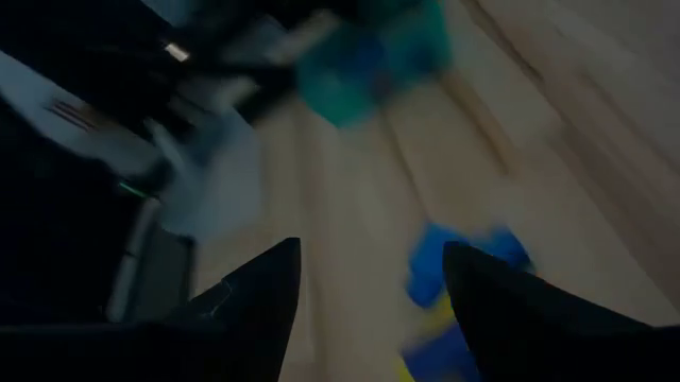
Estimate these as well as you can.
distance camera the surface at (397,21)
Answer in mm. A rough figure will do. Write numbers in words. four hundred fifty-nine millimetres
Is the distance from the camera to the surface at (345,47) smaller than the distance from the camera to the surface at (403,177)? no
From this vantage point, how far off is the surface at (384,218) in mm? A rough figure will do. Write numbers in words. three hundred forty millimetres
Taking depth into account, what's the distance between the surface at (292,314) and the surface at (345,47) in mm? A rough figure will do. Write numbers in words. four hundred fifty-four millimetres
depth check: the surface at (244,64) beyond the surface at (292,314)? yes
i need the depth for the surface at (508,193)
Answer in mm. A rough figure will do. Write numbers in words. two hundred eighty millimetres
